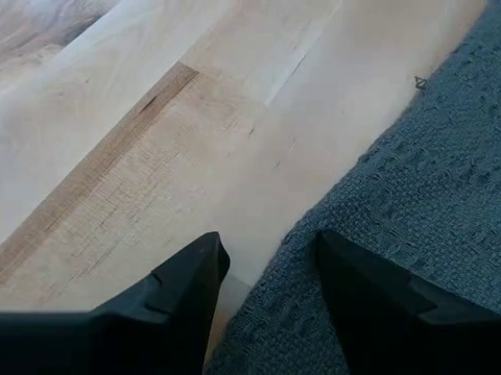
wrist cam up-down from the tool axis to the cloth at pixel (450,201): Up 0.010 m.
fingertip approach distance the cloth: 0.017 m.
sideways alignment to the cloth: Right 0.066 m.
